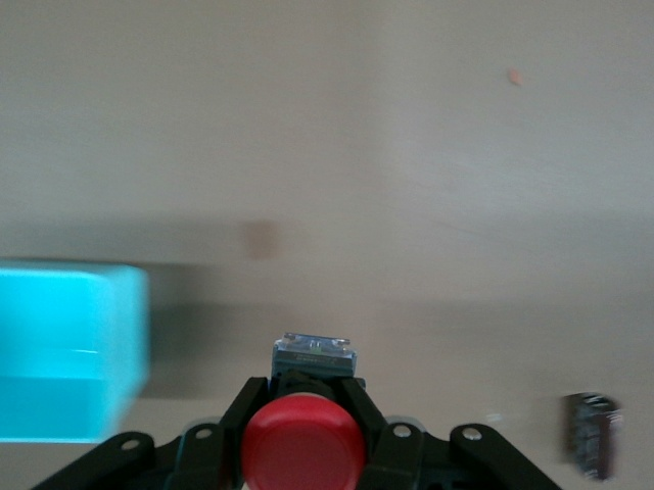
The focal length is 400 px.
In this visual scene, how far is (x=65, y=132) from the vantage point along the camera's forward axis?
28.8 cm

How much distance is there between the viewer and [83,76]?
0.934 ft

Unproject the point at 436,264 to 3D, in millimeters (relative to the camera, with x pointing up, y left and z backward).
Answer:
(-12, -84, -314)

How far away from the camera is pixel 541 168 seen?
309 millimetres

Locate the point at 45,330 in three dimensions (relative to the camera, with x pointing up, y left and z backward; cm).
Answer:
(-6.3, 22.1, -30.4)

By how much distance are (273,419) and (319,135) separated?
224 mm

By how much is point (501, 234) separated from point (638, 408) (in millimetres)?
199

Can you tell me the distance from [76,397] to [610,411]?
40.8cm

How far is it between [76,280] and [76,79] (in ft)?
0.488

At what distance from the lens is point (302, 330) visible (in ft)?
1.034

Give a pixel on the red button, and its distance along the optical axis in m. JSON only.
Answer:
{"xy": [304, 444], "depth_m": 0.121}

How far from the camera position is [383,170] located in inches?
11.93

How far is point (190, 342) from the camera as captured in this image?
0.312 m

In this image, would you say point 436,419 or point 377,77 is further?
point 436,419

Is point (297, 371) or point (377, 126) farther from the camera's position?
point (377, 126)

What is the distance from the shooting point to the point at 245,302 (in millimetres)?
310

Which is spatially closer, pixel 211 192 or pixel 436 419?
pixel 211 192

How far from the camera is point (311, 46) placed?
11.42 inches
